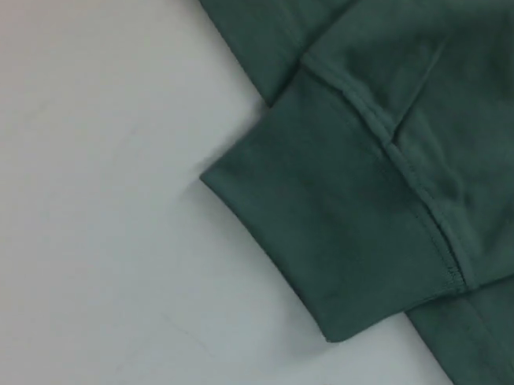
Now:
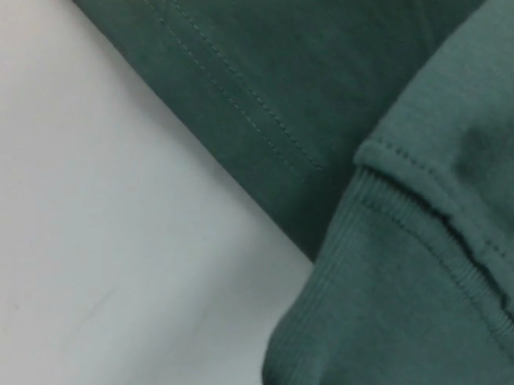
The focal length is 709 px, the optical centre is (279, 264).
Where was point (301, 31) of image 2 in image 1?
out of view
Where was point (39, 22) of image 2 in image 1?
out of view
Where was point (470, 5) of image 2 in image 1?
out of view
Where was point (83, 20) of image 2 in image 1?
out of view
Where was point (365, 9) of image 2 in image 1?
out of view
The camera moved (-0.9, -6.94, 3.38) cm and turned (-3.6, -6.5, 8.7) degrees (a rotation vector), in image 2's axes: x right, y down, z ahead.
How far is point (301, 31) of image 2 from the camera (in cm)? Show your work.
Match in image 1: out of view, so can't triangulate
Depth: about 19.3 cm
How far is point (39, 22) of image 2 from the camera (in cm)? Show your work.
Match in image 1: out of view, so can't triangulate
Depth: about 20.4 cm
